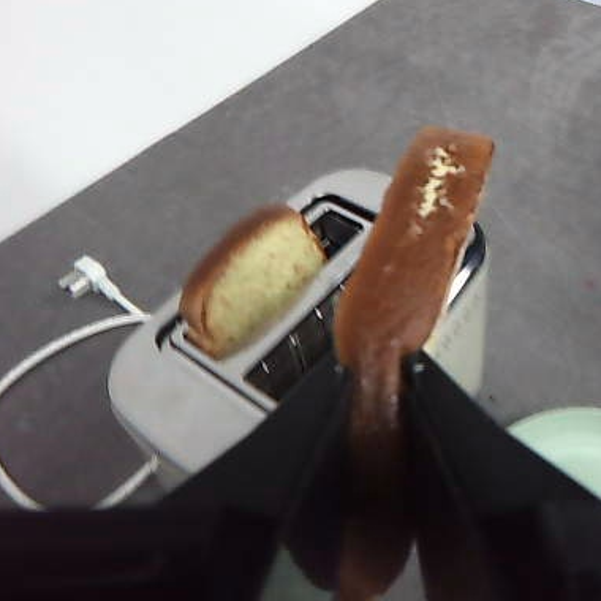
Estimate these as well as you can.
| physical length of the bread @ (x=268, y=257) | 10.3 cm. |
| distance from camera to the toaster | 41.3 cm. |
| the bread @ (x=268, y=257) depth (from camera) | 45.4 cm. |
